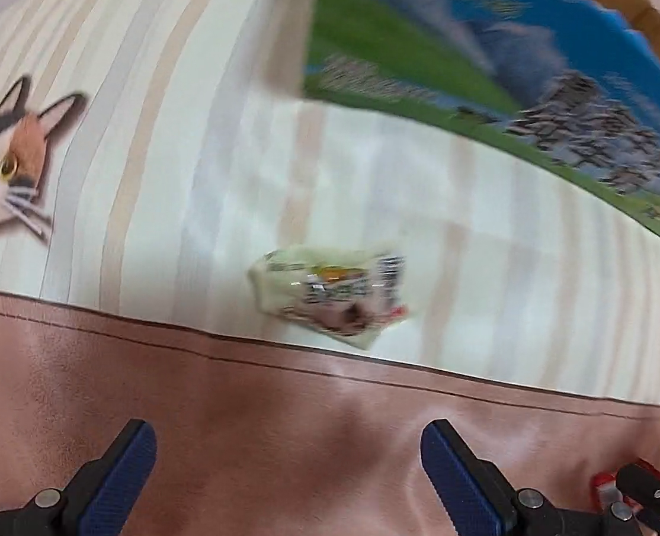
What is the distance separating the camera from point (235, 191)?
17.3 centimetres

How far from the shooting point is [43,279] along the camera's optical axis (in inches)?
6.03

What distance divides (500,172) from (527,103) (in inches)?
2.03

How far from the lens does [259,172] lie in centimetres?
17.6

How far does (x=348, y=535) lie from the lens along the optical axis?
0.16 meters

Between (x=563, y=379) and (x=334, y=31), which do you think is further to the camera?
(x=563, y=379)

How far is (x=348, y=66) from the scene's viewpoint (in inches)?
5.99

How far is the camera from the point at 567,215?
19.9 centimetres

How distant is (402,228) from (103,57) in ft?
0.69

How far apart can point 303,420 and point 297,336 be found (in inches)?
1.63

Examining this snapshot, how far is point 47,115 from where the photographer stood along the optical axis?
0.16m

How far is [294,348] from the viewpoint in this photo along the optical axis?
0.17 m

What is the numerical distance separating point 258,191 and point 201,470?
0.14 metres

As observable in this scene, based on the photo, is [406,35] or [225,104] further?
[225,104]

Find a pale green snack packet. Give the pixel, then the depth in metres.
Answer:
(332, 289), 0.168 metres

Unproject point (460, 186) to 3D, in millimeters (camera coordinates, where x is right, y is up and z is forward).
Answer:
(72, 46, 189)

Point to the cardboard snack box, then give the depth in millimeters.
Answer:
(509,55), 123 millimeters

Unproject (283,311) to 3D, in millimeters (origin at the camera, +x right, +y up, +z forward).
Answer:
(-21, -20, 166)

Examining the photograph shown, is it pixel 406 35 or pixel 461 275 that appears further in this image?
pixel 461 275
